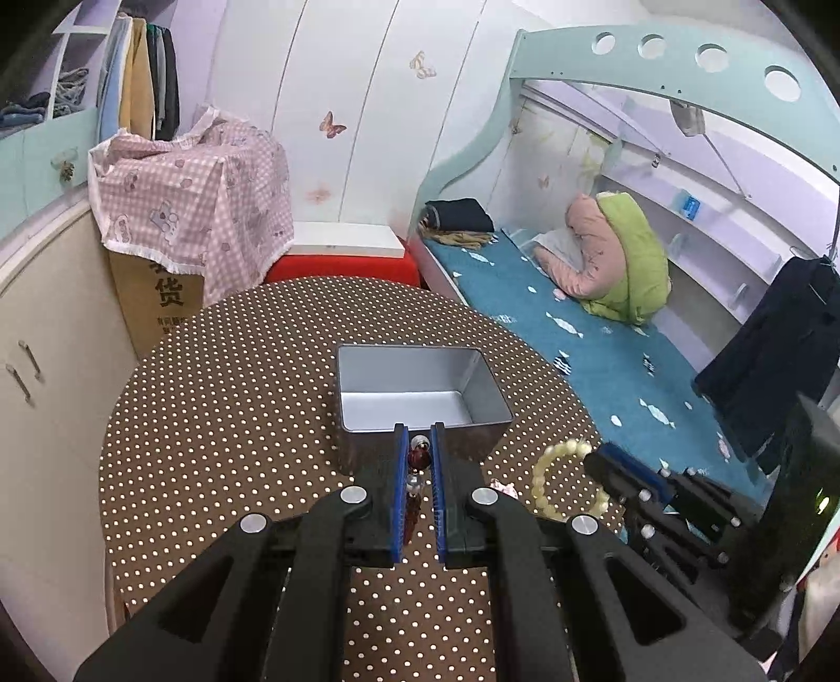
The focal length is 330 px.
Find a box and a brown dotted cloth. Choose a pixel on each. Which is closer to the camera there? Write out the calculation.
Box: pixel (418, 387), depth ≈ 34.5 cm
Brown dotted cloth: pixel (223, 425), depth ≈ 26.2 cm
Depths: 26.2 < 34.5
Answer: brown dotted cloth
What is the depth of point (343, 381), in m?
0.313
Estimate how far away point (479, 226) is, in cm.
148.7
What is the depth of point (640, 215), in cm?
122.2
